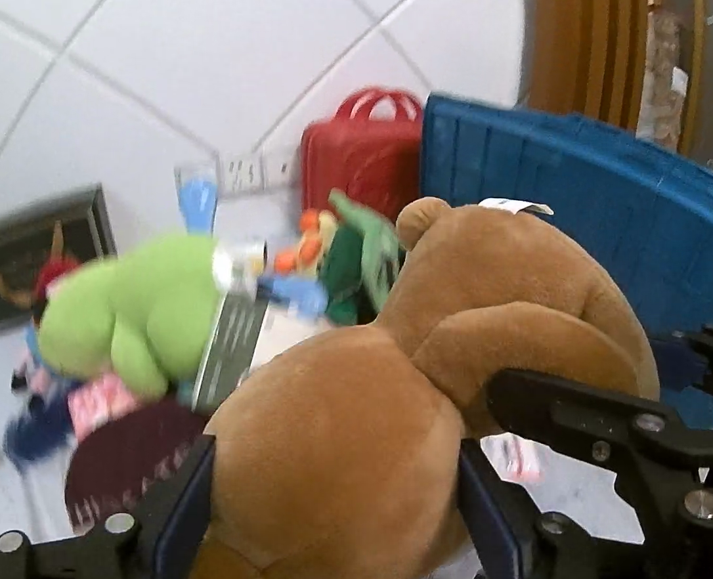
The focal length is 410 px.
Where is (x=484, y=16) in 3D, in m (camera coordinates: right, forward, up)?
(0.309, 0.772, 0.660)

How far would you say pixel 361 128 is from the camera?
64.6 cm

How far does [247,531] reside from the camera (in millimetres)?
81

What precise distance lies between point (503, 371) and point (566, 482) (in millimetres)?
351

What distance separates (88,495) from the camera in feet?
0.706

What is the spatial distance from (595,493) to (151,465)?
0.409 metres

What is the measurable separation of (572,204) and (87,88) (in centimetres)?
72.7

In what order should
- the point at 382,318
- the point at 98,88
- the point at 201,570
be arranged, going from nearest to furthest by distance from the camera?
the point at 201,570
the point at 382,318
the point at 98,88

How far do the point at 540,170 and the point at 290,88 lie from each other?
1.618 feet

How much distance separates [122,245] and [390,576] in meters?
0.758

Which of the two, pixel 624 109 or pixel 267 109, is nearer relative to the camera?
pixel 267 109

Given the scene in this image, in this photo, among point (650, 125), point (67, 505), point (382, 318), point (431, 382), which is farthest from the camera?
point (650, 125)

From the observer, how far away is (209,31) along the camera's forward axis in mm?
566

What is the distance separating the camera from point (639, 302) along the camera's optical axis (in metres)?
0.332

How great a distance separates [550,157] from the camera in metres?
0.389

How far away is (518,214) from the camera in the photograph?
0.123 metres

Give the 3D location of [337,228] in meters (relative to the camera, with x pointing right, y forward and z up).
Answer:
(-0.028, 0.589, 0.090)

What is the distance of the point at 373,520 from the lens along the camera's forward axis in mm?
82

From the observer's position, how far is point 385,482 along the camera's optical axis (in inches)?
3.40

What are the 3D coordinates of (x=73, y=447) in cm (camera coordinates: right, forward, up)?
(-31.3, 34.0, -16.6)

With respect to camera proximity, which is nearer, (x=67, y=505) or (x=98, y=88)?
(x=67, y=505)

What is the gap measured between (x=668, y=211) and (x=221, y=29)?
2.289 feet
